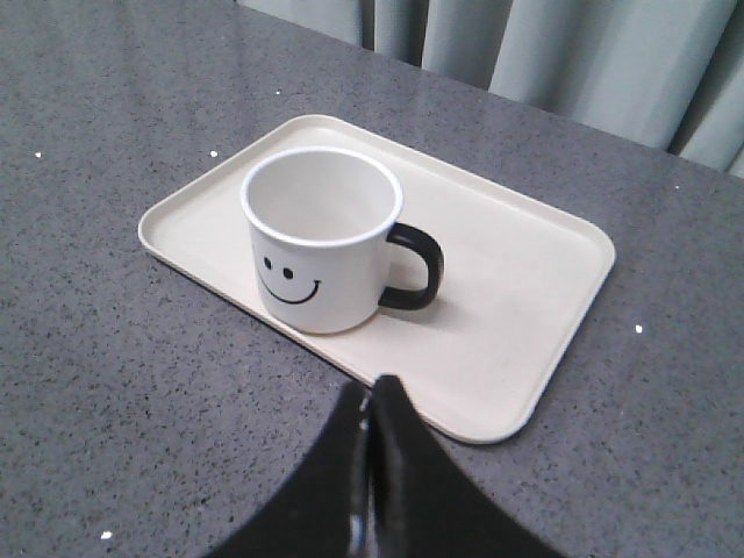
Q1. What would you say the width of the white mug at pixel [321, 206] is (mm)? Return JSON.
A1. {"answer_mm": 89}

